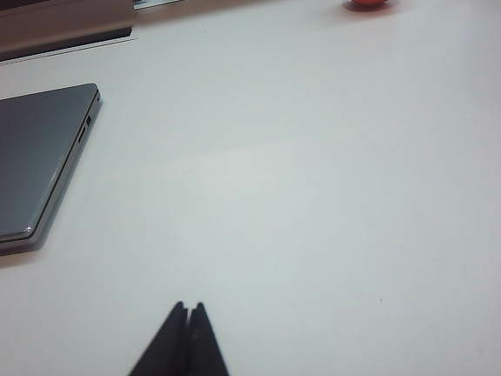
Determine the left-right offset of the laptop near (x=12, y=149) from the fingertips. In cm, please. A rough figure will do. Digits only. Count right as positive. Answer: -20
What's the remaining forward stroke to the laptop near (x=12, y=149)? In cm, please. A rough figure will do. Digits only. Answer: 26
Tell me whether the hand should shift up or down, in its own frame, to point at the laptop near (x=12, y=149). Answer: down
